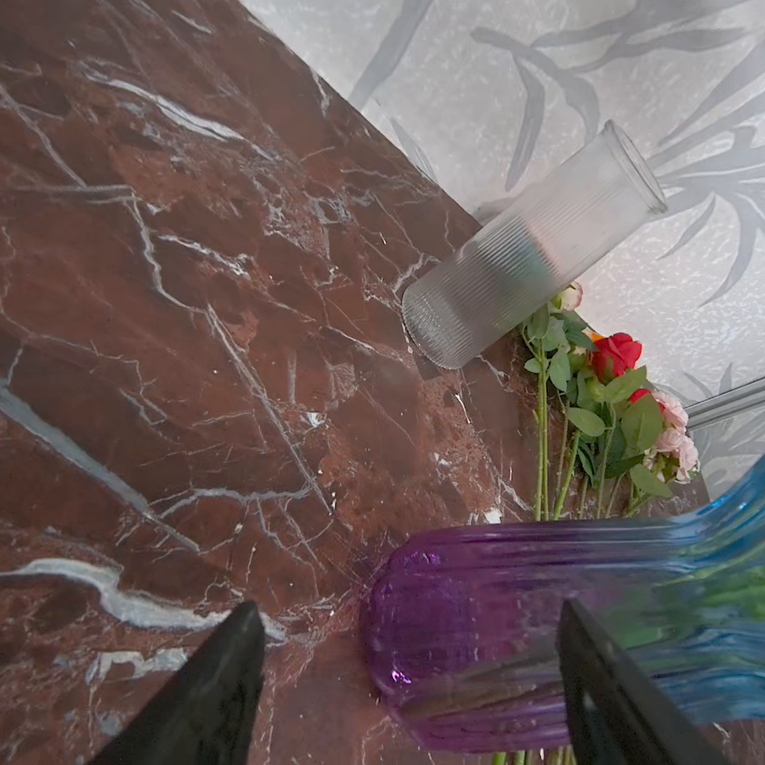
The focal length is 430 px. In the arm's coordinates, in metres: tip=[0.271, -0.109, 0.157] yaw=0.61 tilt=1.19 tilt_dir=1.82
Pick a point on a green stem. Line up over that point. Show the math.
Green stem: at (566, 476)
Spot straight below the gripper: (181, 660)
Gap right in the picture ≈ 0.327 m
Gap up in the picture ≈ 0.154 m
Picture right, in the arm's axes = (cos(yaw), sin(yaw)) = (cos(0.61), sin(0.61)) = (0.820, 0.573)
Picture up, in the arm's axes = (-sin(yaw), cos(yaw)) = (-0.573, 0.820)
Move = gap right * picture right + gap up * picture up = 0.327 * (0.820, 0.573) + 0.154 * (-0.573, 0.820) = (0.180, 0.314) m
Target = tip + move = (0.271, -0.109) + (0.180, 0.314) = (0.451, 0.205) m
Length of the move = sqrt(0.180^2 + 0.314^2) = 0.362 m
Lined up to begin with (within 0.02 m)? 0.362 >= 0.02, so no
